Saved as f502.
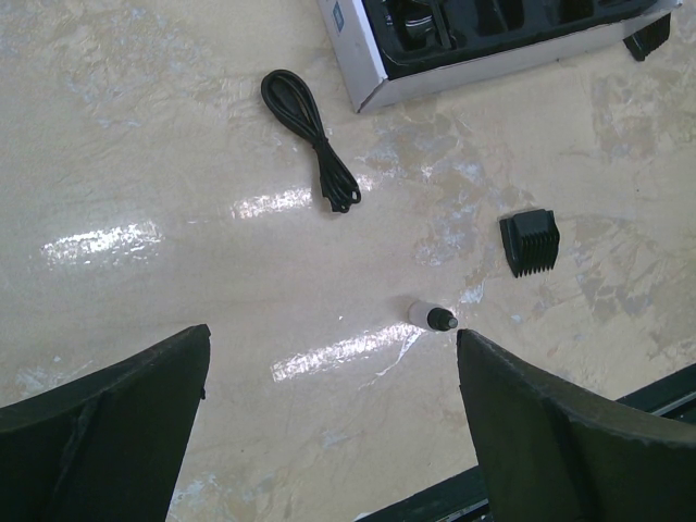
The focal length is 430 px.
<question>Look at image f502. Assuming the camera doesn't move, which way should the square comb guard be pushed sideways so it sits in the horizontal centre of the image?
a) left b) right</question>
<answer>a) left</answer>
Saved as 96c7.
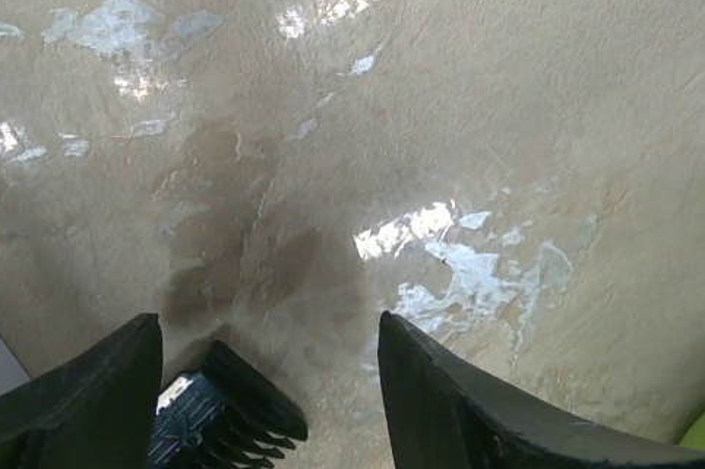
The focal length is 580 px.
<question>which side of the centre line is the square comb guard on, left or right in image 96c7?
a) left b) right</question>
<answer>a) left</answer>
